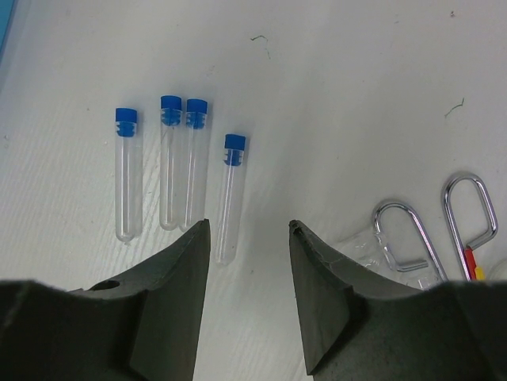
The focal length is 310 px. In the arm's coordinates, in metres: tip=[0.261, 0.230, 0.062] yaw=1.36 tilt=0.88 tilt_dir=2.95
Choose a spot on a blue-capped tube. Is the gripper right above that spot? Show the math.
Blue-capped tube: pixel (233, 180)
Where the gripper would land: (251, 216)
Offset right in the image ≈ -0.012 m
Offset up in the image ≈ 0.024 m
Image right, in the arm's axes = (cos(yaw), sin(yaw)) = (cos(1.36), sin(1.36)) = (0.209, 0.978)
Image up, in the arm's axes = (-sin(yaw), cos(yaw)) = (-0.978, 0.209)
Move = offset right × image right + offset up × image up = -0.012 × (0.209, 0.978) + 0.024 × (-0.978, 0.209) = (-0.026, -0.007) m
New position = tip + move = (0.261, 0.230) + (-0.026, -0.007) = (0.235, 0.223) m
Distance to move = √((-0.026)² + (-0.007)²) = 0.027 m
Lined up (within 0.02 m)? 0.027 ≥ 0.02, so no
